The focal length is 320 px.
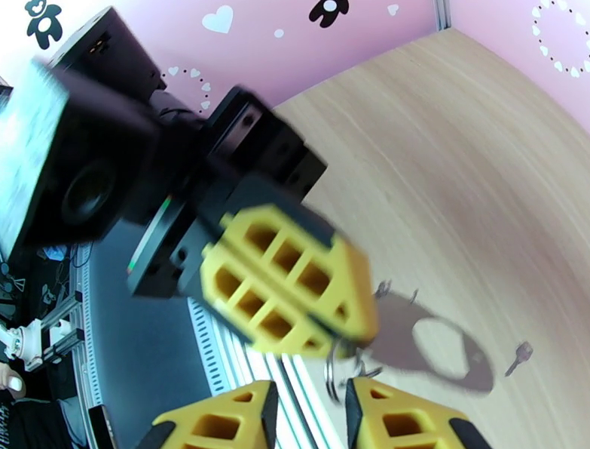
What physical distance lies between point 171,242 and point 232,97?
0.210ft

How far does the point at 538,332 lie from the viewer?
313 millimetres

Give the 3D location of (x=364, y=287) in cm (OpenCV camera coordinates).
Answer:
(2.4, 2.2, 10.9)

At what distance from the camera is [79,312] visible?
64.4cm

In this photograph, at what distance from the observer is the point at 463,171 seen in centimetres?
46.7

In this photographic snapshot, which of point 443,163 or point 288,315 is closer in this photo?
point 288,315

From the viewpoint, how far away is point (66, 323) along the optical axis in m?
0.635

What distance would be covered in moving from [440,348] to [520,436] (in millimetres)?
194

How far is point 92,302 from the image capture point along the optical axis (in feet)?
2.105

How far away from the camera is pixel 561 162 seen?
0.397m

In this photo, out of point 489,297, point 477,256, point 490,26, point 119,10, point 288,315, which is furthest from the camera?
point 490,26

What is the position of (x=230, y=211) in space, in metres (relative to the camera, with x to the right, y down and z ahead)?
(-0.022, -0.005, 0.109)

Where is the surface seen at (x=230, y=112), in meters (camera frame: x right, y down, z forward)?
(-0.027, -0.046, 0.123)

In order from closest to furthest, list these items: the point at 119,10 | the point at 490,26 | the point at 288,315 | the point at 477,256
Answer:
the point at 288,315, the point at 477,256, the point at 119,10, the point at 490,26

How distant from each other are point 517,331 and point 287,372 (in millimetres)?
338

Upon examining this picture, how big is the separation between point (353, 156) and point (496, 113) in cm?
31.0

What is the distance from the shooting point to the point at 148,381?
49.1 centimetres

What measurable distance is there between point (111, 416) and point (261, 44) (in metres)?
0.886

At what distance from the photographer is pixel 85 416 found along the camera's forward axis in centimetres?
49.1

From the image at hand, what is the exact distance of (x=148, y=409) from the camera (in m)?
0.462

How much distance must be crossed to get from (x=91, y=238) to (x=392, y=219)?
0.452 metres

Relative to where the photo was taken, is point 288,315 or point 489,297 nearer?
point 288,315
